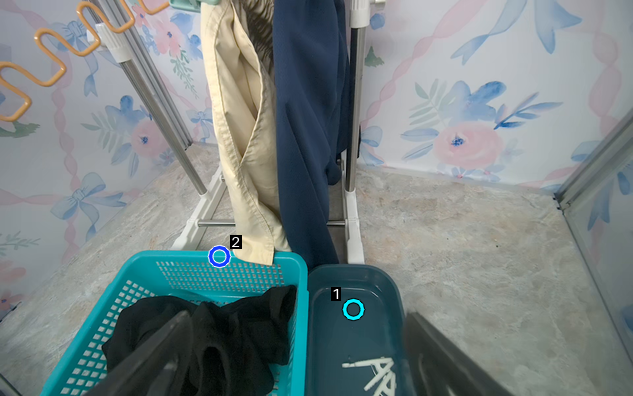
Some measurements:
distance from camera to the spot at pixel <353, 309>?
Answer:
41.0 cm
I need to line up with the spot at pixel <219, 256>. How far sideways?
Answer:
left by 15.4 cm
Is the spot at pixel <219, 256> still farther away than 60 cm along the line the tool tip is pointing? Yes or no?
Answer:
no
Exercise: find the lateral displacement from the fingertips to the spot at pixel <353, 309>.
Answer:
right by 9.1 cm
